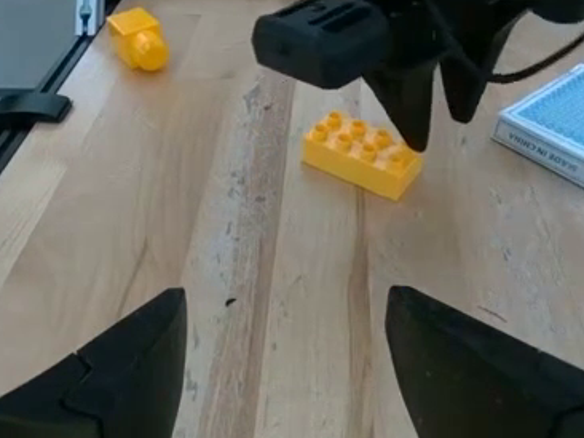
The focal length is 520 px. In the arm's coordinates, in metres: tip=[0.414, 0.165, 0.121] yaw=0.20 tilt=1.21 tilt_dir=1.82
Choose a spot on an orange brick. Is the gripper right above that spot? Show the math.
Orange brick: at (363, 155)
Going straight down, the gripper lands: below the image
Error right in the image: about 0.050 m
Error up in the image: about 0.170 m
Image right, in the arm's axes = (cos(yaw), sin(yaw)) = (cos(0.20), sin(0.20)) = (0.980, 0.199)
Image up, in the arm's axes = (-sin(yaw), cos(yaw)) = (-0.199, 0.980)
Move = error right * image right + error up * image up = 0.050 * (0.980, 0.199) + 0.170 * (-0.199, 0.980) = (0.015, 0.177) m
Target = tip + move = (0.414, 0.165) + (0.015, 0.177) = (0.429, 0.342) m
Length of the move = sqrt(0.015^2 + 0.177^2) = 0.178 m
Lined up (within 0.02 m)? 0.178 >= 0.02, so no
